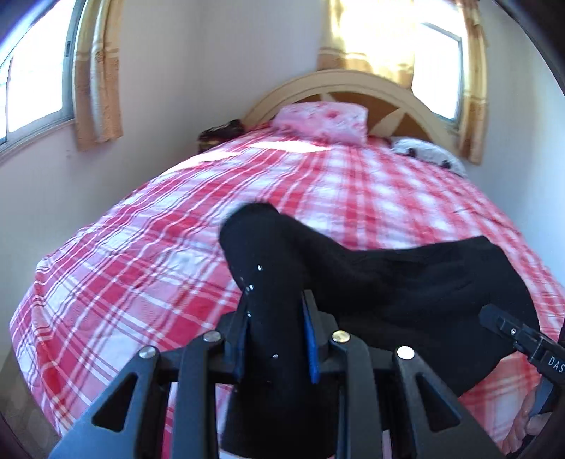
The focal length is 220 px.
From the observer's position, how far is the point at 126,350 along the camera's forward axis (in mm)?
178

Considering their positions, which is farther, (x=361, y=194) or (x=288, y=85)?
(x=288, y=85)

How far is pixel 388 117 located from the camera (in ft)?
4.318

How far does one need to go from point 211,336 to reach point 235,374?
19mm

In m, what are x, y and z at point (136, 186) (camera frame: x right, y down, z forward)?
(-0.983, -0.384, 1.257)

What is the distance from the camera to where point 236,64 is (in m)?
1.371

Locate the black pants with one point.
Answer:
(406, 275)

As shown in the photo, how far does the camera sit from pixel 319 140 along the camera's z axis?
1083 mm

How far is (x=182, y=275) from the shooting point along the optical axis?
0.922ft

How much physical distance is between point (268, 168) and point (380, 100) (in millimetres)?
1325

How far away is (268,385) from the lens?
7.5 cm

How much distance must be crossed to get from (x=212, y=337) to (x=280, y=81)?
6.179 feet

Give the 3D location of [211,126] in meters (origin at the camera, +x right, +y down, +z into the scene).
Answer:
(-0.598, -1.059, 1.737)

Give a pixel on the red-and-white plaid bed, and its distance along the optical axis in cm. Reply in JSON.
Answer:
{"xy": [141, 247], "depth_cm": 31.6}

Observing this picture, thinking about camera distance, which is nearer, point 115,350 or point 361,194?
point 115,350

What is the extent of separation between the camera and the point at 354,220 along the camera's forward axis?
40.8 cm

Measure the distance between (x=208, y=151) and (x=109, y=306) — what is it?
0.808 meters

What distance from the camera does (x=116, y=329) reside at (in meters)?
0.194

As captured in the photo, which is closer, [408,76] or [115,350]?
[115,350]

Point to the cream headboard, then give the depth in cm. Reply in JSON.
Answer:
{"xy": [339, 83], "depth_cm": 127.4}

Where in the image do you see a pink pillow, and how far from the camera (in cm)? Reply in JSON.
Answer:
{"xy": [321, 122], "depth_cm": 107.1}
